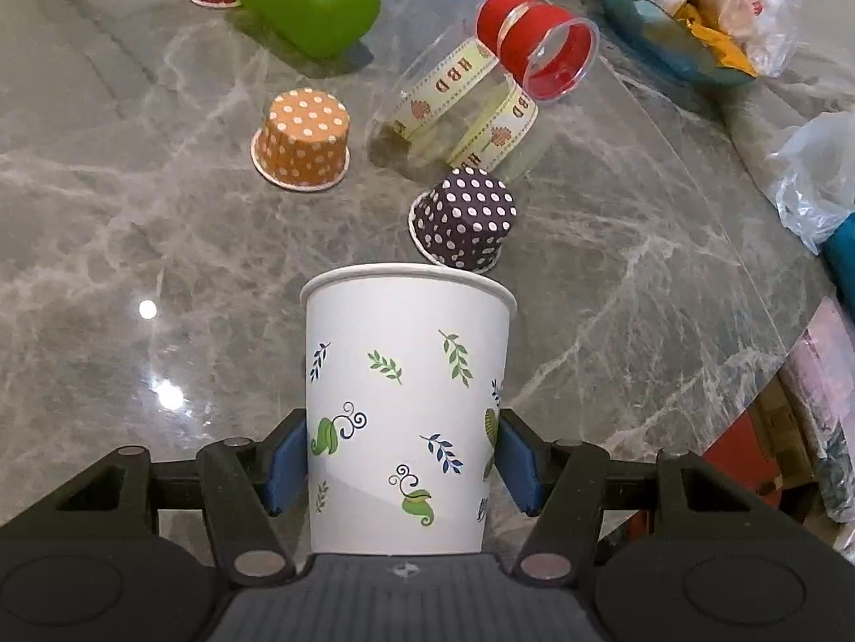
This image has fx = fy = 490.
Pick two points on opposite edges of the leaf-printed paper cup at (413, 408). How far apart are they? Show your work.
Physical size ~ 5.4 cm
Edges: (306, 411), (500, 407)
Size in pixels = sqrt((500 - 306)**2 + (411 - 407)**2) = 194 px
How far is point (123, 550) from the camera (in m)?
0.056
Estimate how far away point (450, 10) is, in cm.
34.9
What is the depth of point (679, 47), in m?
0.399
